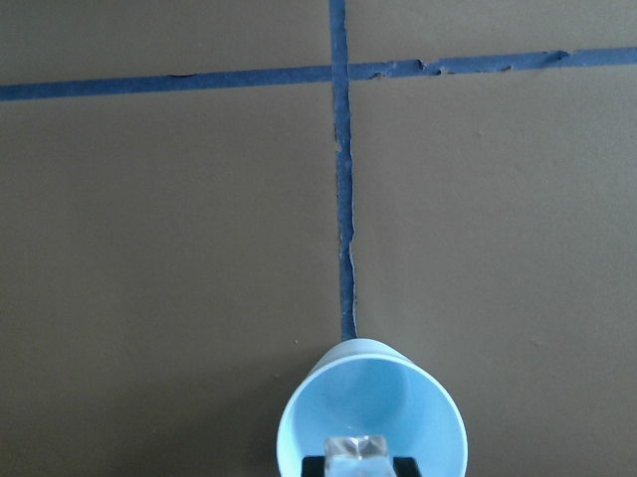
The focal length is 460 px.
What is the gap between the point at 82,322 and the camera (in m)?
0.28

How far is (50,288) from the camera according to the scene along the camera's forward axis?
28.1cm

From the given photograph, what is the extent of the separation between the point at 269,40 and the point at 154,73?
0.237 ft

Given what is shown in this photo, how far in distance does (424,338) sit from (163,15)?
24.9 cm

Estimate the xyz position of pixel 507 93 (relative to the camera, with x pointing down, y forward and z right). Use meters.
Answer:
(-0.083, 0.267, 0.109)

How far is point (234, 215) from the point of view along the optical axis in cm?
27.5

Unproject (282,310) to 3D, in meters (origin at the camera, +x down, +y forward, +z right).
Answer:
(0.044, 0.273, -0.022)

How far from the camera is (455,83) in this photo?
0.27 m

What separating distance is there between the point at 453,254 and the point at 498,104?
9.1cm

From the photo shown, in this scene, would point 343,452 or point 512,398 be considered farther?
point 512,398

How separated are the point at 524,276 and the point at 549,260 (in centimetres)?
1.7

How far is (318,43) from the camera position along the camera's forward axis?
0.27m

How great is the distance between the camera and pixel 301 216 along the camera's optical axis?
0.27m

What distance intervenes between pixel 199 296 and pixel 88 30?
17.7 centimetres

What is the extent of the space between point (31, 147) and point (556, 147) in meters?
0.31

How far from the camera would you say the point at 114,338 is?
0.912 feet

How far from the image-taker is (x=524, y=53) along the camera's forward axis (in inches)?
10.50

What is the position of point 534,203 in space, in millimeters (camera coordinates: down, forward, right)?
(-19, 265, 124)

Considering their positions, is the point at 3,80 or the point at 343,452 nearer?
the point at 343,452

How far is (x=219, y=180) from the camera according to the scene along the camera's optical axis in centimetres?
27.6
